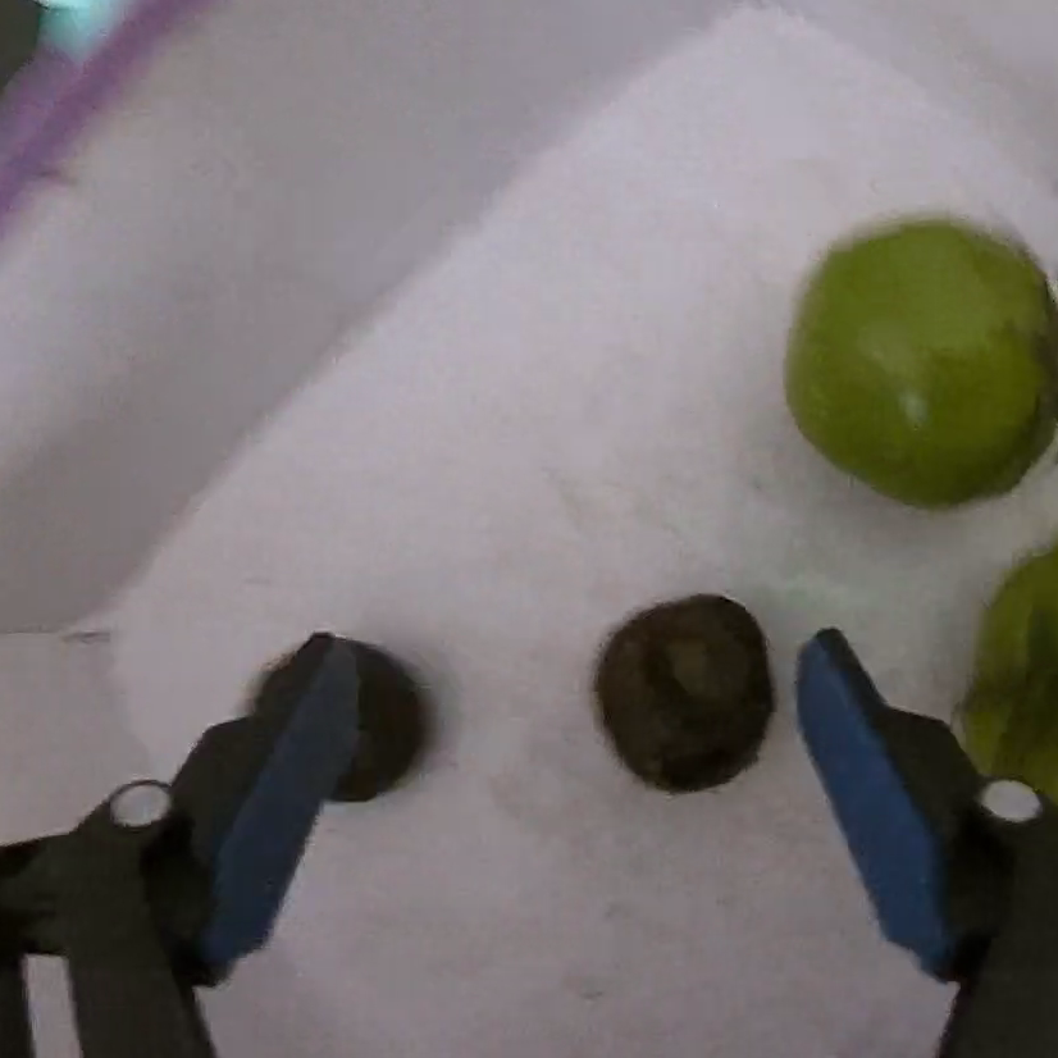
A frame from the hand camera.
### From where this photo was taken, how far away is the dark wrinkled fruit located at [684, 683]?
14.4 centimeters

### I'm curious how wide the dark wrinkled fruit located at [684, 683] is.
3.4 centimeters

### Can you measure the large green fruit located at [934, 365] to the dark wrinkled fruit located at [684, 683]?
7.4 centimeters

